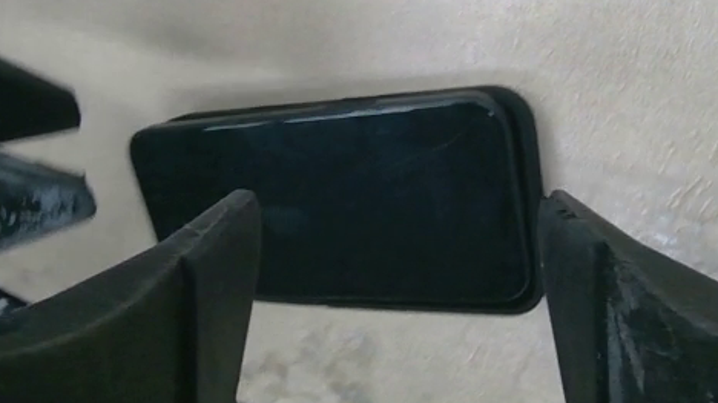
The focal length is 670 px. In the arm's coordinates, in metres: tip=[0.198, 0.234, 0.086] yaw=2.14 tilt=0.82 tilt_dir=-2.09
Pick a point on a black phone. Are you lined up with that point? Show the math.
Black phone: pixel (391, 178)
Where the gripper would land if lowered vertically: (490, 151)
Offset right in the image ≈ -0.034 m
Offset up in the image ≈ -0.012 m
Image right, in the arm's axes = (cos(yaw), sin(yaw)) = (cos(2.14), sin(2.14)) = (-0.539, 0.842)
Image up, in the arm's axes = (-sin(yaw), cos(yaw)) = (-0.842, -0.539)
Move = offset right · image right + offset up · image up = -0.034 · (-0.539, 0.842) + (-0.012) · (-0.842, -0.539) = (0.028, -0.022) m
Target = tip + move = (0.198, 0.234) + (0.028, -0.022) = (0.226, 0.212) m
Distance to move = √(0.028² + (-0.022)²) = 0.036 m
Lined up (within 0.02 m)? 0.036 ≥ 0.02, so no
